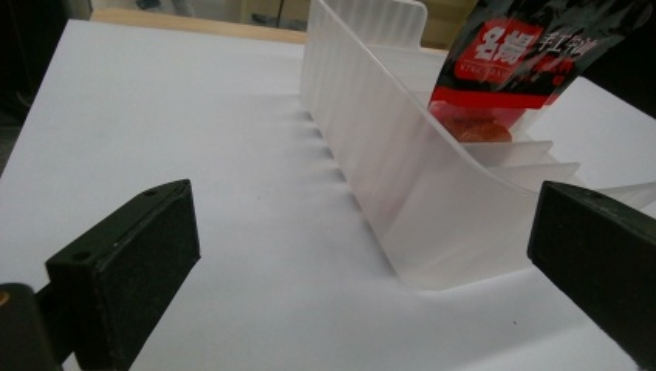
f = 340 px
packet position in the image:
<511, 68>
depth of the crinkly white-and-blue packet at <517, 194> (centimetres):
not in this picture
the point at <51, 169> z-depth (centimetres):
18.6
